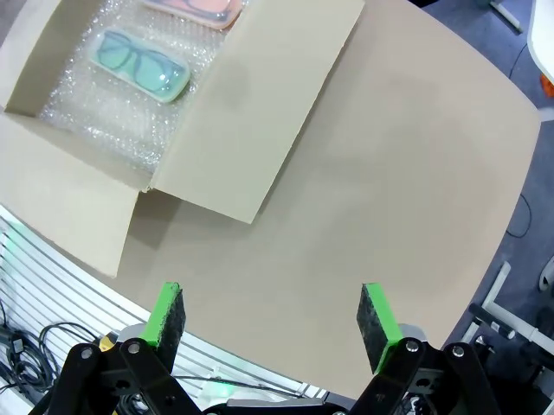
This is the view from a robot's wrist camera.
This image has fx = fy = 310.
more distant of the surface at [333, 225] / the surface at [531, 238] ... surface at [531, 238]
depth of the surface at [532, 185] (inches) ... 50
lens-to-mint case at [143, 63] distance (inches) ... 14
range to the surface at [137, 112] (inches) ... 15
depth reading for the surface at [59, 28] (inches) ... 12
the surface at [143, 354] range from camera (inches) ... 3
